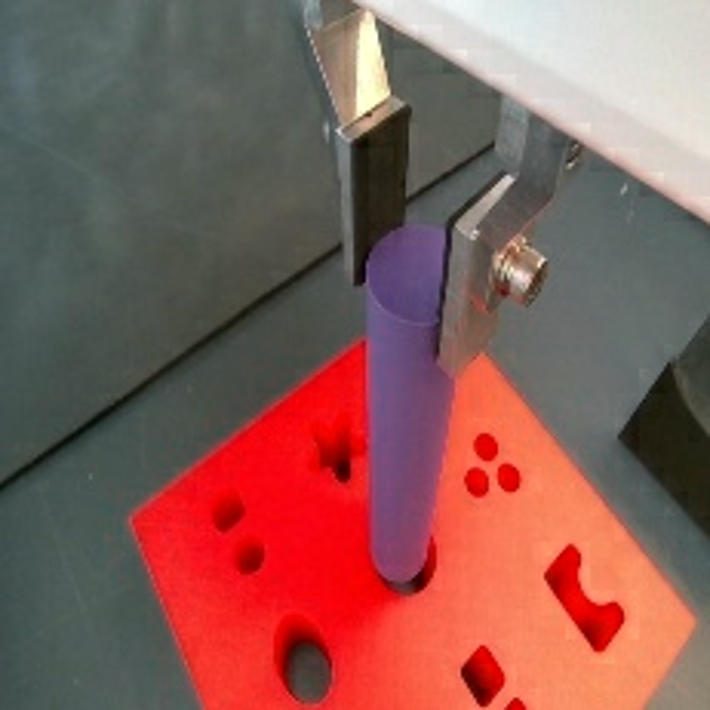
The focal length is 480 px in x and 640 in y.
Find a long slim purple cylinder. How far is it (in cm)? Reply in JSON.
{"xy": [410, 398], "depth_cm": 15.6}
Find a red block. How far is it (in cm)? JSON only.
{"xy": [536, 634], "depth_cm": 25.8}
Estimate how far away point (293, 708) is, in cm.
23.7
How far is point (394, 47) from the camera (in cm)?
42.2
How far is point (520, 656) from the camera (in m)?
0.253
